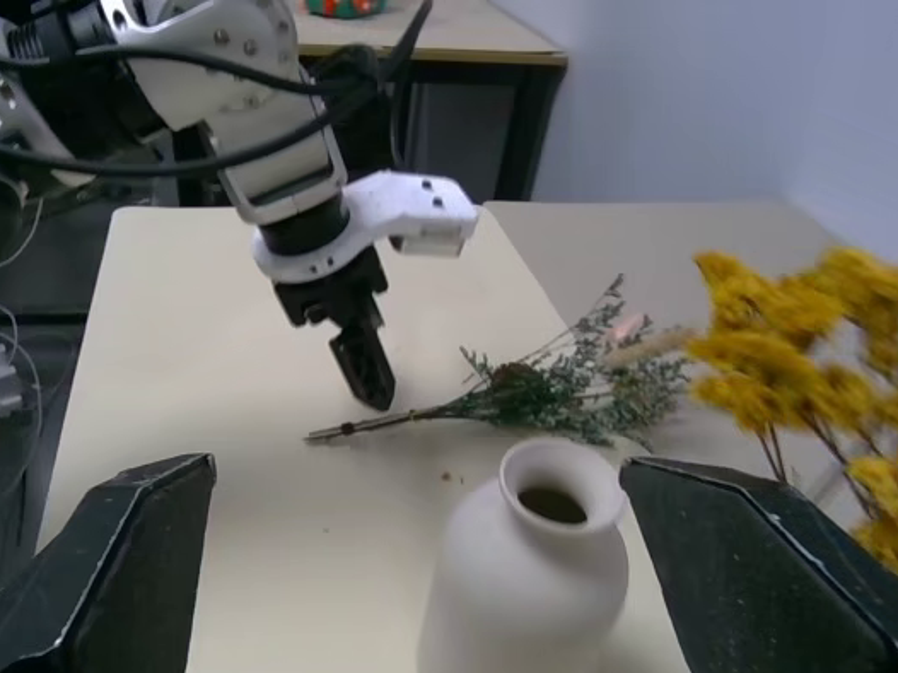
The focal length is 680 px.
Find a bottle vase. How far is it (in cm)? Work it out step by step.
Location: (523, 590)
Edges: (436, 570), (619, 616)
Size in pixels = √((619 − 436)² + (616 − 570)²) = 189 px
Physical size ≈ 7.7 cm
Depth = focal length × physical size ÷ size in pixels = 680 × 7.7 ÷ 189 = 27.7 cm
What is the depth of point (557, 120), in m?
1.268
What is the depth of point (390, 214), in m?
0.370
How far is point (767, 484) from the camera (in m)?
0.077
